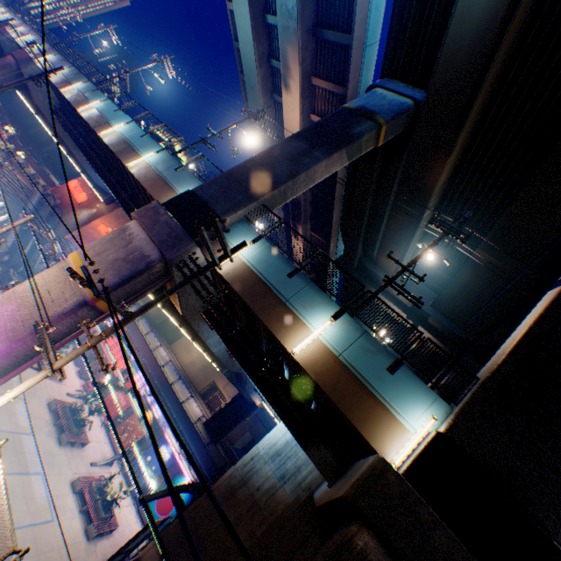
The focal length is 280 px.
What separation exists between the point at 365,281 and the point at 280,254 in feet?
62.9

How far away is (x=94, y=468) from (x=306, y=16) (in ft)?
121

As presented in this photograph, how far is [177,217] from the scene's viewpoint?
1283cm

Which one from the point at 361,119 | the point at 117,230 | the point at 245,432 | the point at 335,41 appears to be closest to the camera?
the point at 117,230

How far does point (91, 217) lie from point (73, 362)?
20.5 metres

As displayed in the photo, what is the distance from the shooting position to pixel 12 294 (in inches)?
444

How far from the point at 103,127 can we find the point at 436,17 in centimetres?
2143

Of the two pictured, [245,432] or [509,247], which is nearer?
[509,247]

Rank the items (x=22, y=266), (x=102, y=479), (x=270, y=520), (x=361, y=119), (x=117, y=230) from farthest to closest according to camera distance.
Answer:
(x=22, y=266)
(x=102, y=479)
(x=361, y=119)
(x=270, y=520)
(x=117, y=230)

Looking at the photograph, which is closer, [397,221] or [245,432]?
[397,221]

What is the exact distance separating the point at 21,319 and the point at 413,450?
46.1ft

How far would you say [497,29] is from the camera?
11914 mm

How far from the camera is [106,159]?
2314 centimetres

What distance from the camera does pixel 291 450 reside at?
51.4 feet

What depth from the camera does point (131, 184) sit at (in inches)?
794

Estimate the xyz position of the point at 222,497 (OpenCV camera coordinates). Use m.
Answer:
(-3.07, 11.41, 14.75)

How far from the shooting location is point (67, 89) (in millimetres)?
23922

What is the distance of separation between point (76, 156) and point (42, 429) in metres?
29.9

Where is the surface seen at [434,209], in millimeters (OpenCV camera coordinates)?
(11397, -5228, 20781)

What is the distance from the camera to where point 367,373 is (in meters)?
9.04

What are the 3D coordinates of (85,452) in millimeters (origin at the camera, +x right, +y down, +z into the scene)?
(-16155, 14267, 23234)

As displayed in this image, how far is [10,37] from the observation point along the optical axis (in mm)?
33844

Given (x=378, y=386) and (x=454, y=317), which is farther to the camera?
(x=454, y=317)
